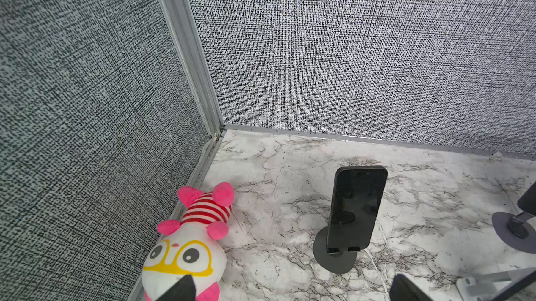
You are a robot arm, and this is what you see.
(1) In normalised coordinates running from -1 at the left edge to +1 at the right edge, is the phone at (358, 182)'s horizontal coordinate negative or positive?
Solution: positive
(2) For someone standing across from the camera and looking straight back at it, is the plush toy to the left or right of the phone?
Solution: right
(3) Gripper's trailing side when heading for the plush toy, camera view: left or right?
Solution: right
